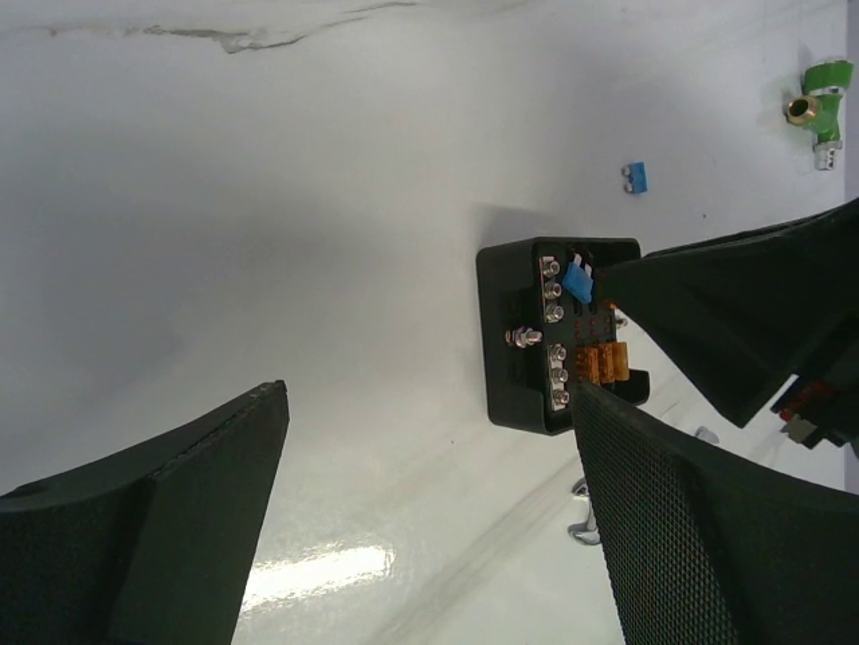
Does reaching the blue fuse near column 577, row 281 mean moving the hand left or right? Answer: right
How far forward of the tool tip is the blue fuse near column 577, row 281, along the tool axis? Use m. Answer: 0.09
